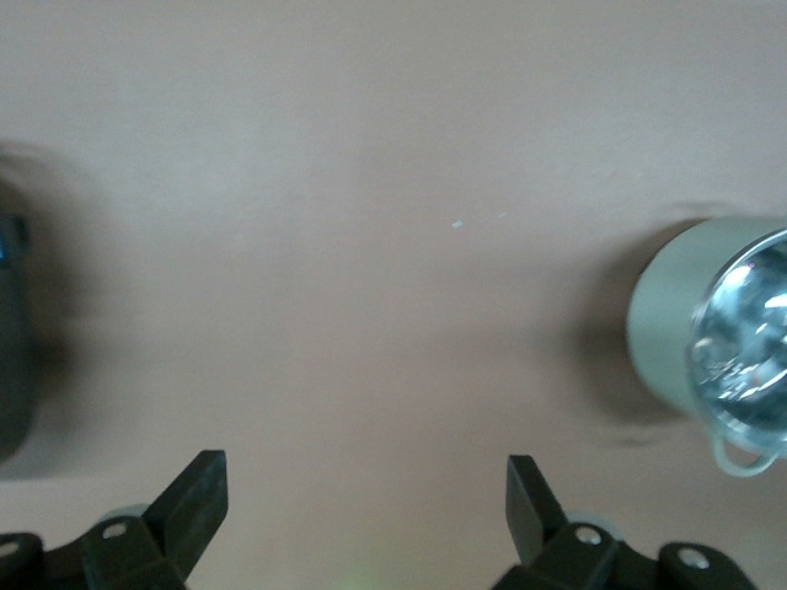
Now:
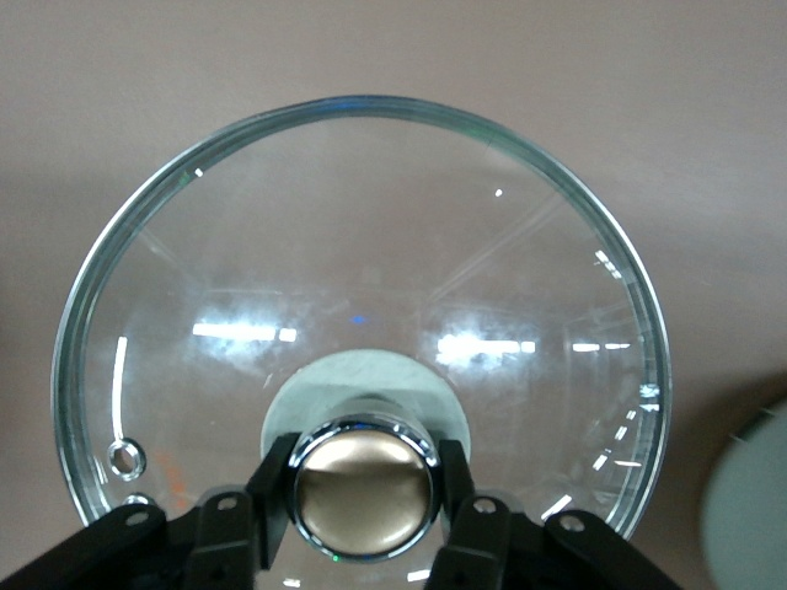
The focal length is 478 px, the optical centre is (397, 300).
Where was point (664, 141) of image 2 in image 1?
[569, 84]
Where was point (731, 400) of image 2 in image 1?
[633, 251]
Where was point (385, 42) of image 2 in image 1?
[385, 32]
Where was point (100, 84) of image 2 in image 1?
[188, 73]
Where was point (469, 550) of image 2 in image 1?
on the gripper
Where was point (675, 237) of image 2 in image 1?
[584, 145]
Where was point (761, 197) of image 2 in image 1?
[632, 114]
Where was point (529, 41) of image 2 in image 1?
[477, 25]
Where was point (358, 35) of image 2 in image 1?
[366, 28]
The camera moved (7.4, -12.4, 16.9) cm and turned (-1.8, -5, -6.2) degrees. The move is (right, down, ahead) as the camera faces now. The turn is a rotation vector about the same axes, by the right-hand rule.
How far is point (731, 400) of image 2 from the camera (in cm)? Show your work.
In image 1: (633, 251)
Lens distortion: small
With the camera's turn undone = (633, 251) rotated by (1.8, 5, 6.2) degrees = (693, 262)
Shift in y = 262 - 400 = -138 px
Pixels from centre = 262 - 300 = -38 px
Depth = (focal length * move down - pixels from centre * move ahead) / shift = (478 * (-12.4) - (-38) * 16.9) / (-138) = (-5927.2 - (-642.2)) / (-138) = -5285 / (-138) = 38.3 cm
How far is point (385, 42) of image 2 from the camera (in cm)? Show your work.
In image 1: (385, 32)
Lens distortion: small
With the camera's turn undone = (385, 32) rotated by (1.8, 5, 6.2) degrees = (457, 13)
Shift in x = 457 - 385 = 72 px
Pixels from centre = 457 - 397 = 60 px
Depth = (focal length * move right - pixels from centre * move ahead) / shift = (478 * 7.4 - 60 * 16.9) / 72 = (3537.2 - 1014) / 72 = 2523.2 / 72 = 35.0 cm
